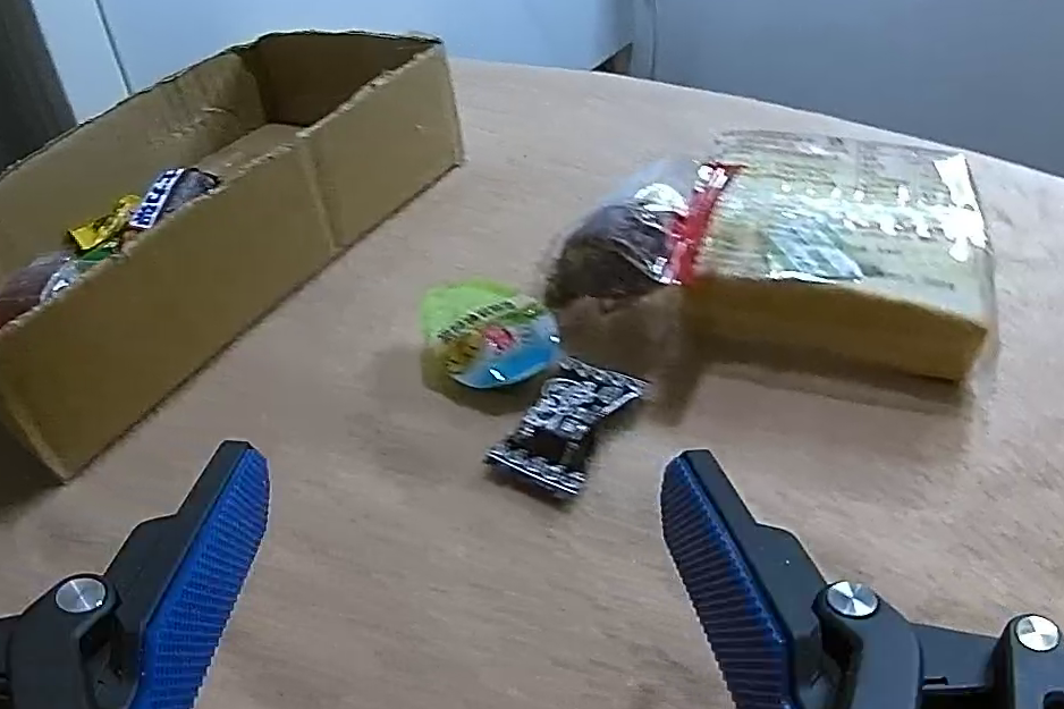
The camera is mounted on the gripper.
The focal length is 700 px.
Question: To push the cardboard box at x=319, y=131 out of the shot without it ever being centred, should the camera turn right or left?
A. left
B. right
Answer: B.

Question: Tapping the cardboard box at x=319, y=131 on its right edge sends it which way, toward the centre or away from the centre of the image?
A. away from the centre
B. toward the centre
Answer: A.

